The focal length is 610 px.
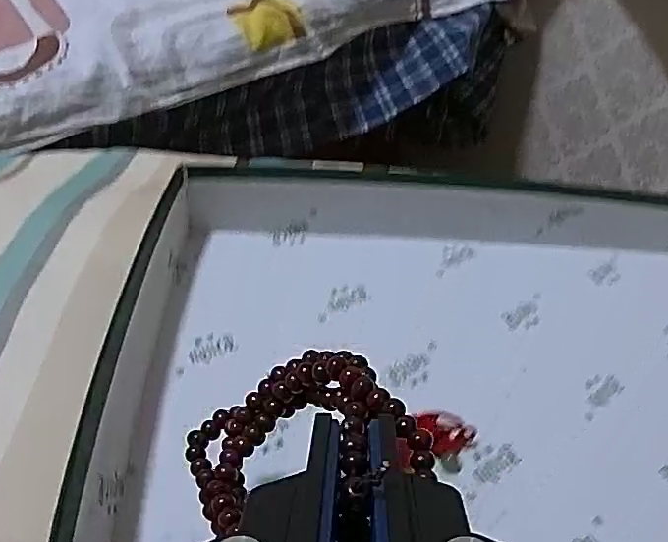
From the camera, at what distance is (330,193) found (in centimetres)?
26.6

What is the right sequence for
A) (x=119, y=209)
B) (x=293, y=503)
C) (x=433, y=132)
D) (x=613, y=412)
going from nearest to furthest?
(x=293, y=503) → (x=613, y=412) → (x=119, y=209) → (x=433, y=132)

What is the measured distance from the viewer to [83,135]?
49.3 cm

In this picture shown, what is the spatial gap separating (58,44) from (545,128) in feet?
2.464

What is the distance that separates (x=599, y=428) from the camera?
20.2cm

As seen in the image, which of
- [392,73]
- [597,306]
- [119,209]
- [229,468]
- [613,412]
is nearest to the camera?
[229,468]

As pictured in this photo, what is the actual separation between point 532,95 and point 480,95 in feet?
0.286

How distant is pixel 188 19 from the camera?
1.840ft

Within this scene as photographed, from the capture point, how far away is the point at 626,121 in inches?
32.48

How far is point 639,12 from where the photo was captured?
729 mm

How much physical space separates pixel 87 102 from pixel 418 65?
412 mm

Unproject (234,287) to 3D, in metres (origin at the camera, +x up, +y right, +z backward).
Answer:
(-0.007, -0.041, -0.249)

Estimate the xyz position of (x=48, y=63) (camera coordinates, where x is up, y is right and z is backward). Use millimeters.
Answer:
(185, -253, -472)

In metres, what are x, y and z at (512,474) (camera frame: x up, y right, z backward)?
(-0.067, 0.059, -0.186)

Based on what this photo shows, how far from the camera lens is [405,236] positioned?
0.913 ft

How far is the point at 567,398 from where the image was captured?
0.697 feet

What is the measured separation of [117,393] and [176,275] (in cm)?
8.0

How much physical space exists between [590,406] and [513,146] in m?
0.863

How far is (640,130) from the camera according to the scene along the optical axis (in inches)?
32.03

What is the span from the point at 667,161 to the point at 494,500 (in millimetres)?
803

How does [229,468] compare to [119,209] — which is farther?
[119,209]

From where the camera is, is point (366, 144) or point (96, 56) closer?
point (96, 56)

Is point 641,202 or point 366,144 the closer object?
point 641,202
